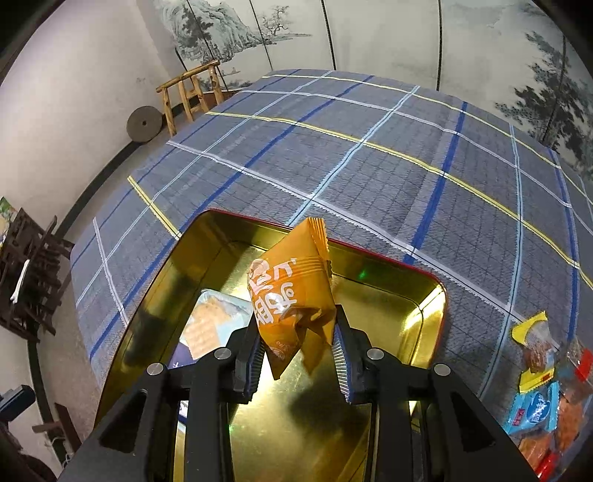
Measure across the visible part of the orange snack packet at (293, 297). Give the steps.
Real size ≈ 3.6 cm
Opposite edges: (252, 303), (331, 293)
Size in the image = √((331 - 252)² + (303 - 293)²) = 80 px
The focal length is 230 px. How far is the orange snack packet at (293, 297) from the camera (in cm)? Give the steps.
Depth = focal length · real size / size in the image = 230 · 3.6 / 80 = 10.3 cm
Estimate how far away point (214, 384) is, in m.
0.061
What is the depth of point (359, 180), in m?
0.216
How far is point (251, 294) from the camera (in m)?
0.101
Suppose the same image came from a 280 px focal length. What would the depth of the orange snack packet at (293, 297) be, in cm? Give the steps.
Depth = focal length · real size / size in the image = 280 · 3.6 / 80 = 12.6 cm
